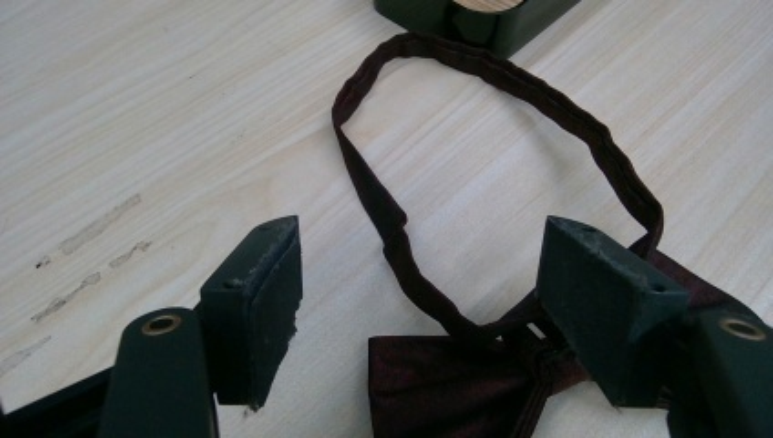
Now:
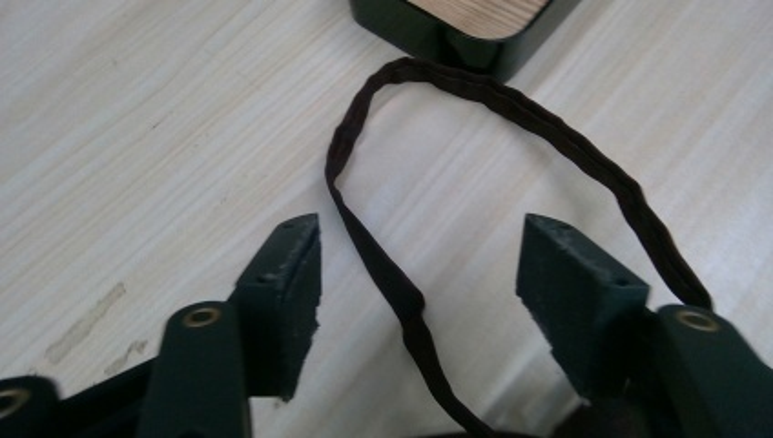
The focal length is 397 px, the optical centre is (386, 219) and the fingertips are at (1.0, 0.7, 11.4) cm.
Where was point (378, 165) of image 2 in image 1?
[381, 117]
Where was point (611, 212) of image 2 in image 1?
[587, 166]
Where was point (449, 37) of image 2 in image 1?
[454, 18]
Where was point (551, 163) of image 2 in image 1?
[535, 126]
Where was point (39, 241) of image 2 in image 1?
[73, 158]
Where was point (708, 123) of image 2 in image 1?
[681, 104]
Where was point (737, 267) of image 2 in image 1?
[702, 220]
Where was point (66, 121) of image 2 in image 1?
[116, 69]
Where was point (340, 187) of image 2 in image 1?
[345, 131]
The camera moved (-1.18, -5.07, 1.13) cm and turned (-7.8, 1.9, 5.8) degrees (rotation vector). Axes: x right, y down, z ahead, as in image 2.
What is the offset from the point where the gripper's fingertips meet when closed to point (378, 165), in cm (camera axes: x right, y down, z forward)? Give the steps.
Same point in image 1: (381, 117)
Lens distortion: small
With the camera's turn undone = (381, 117) rotated by (7.8, -1.9, -5.8) degrees = (354, 59)
Disparity in y = 59 − 165 = -106 px
Pixels from centre = 59 − 219 = -160 px
Depth = (focal length × move down − pixels from centre × move ahead) ÷ disparity = (397 × (-5.07) − (-160) × 1.13) ÷ (-106) = (-2012.79 − (-180.8)) ÷ (-106) = -1831.99 ÷ (-106) = 17.3 cm
Right of the camera = (x − centre x) × depth ÷ focal length = (378 − 386) × 17.3 ÷ 397 = -0.3 cm
Down from the camera = (y − centre y) × depth ÷ focal length = (165 − 219) × 17.3 ÷ 397 = -2.4 cm
Offset = (right, down, depth) − fingertips = (-0.3, -2.4, 17.3) − (1.0, 0.7, 11.4) = (-1.3, -3.1, 5.9) cm
Would closing now pinch that exact spot? no
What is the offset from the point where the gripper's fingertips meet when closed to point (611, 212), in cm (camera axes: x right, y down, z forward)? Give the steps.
Same point in image 1: (587, 166)
Lens distortion: small
With the camera's turn undone = (587, 166) rotated by (7.8, -1.9, -5.8) degrees = (568, 91)
Disparity in y = 91 − 212 = -121 px
Pixels from centre = 91 − 219 = -128 px
Depth = (focal length × move down − pixels from centre × move ahead) ÷ disparity = (397 × (-5.07) − (-128) × 1.13) ÷ (-121) = (-2012.79 − (-144.64)) ÷ (-121) = -1868.15 ÷ (-121) = 15.4 cm
Right of the camera = (x − centre x) × depth ÷ focal length = (611 − 386) × 15.4 ÷ 397 = 8.7 cm
Down from the camera = (y − centre y) × depth ÷ focal length = (212 − 219) × 15.4 ÷ 397 = -0.3 cm
Offset = (right, down, depth) − fingertips = (8.7, -0.3, 15.4) − (1.0, 0.7, 11.4) = (7.7, -1.0, 4.0) cm
Would closing now pinch that exact spot? no
